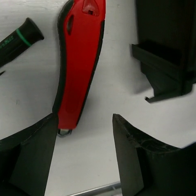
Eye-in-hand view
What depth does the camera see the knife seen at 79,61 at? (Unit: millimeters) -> 144 millimeters or so.
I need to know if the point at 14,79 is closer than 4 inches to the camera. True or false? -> False
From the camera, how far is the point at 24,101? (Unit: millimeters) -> Looks like 167 millimeters.
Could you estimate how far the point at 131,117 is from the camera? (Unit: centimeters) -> That's 23.0 centimeters.
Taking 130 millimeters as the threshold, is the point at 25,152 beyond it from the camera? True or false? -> False
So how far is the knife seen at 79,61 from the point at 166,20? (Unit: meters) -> Straight line: 0.074 meters.
